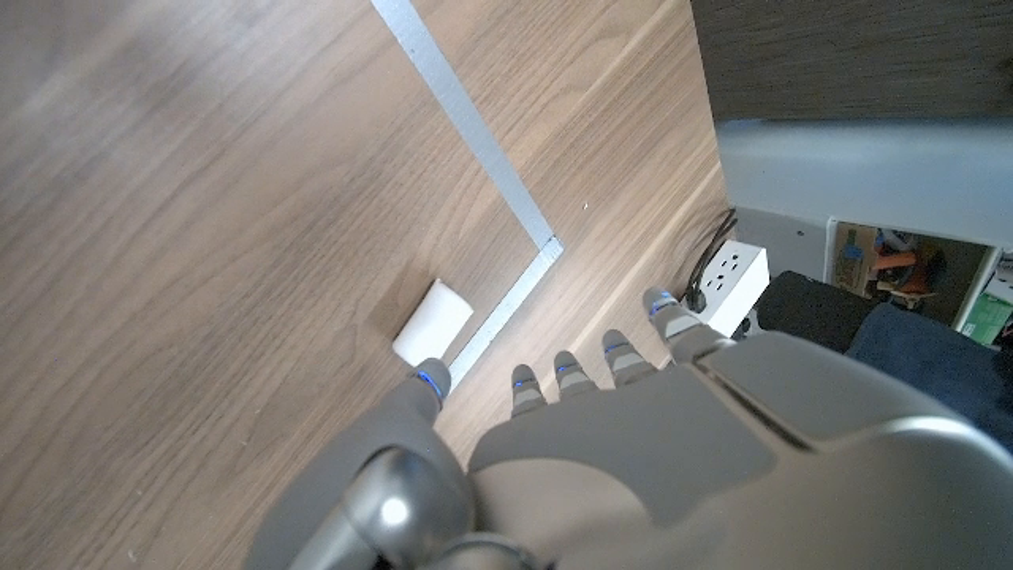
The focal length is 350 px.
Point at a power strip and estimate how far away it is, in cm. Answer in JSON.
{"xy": [732, 281], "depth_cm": 40.0}
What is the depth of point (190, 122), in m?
0.162
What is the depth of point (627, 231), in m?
0.340
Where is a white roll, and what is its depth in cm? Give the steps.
Pixel: (431, 323)
Edge pixels: (408, 361), (455, 294)
Span in the image = √((455 − 408)² + (361 − 294)²) = 82 px
Real span ≈ 5.3 cm
Depth = focal length × real span ÷ span in the image = 350 × 5.3 ÷ 82 = 22.6 cm
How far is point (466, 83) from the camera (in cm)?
21.8
